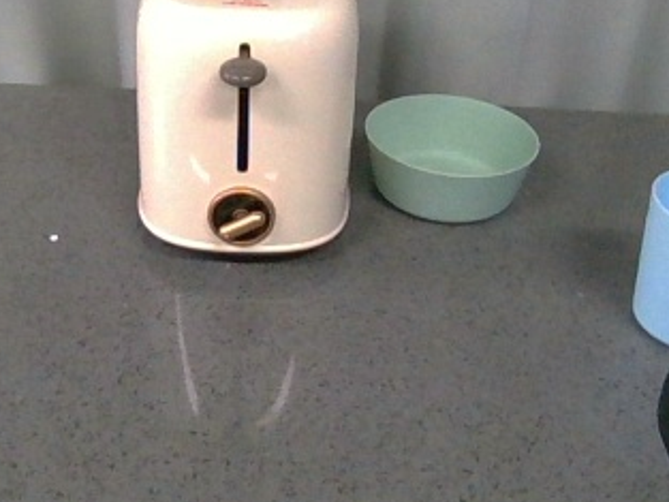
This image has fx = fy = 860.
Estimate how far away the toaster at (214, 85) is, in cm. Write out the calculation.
True size ≈ 12.2 cm
Endpoints: (137, 85), (353, 85)
Apparent size = 353 - 137 = 216 px
Distance from the camera = focal length · true size / apparent size = 860 · 12.2 / 216 = 48.6 cm
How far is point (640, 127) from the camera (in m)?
0.722
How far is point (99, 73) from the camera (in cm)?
78.2
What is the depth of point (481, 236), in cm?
57.1
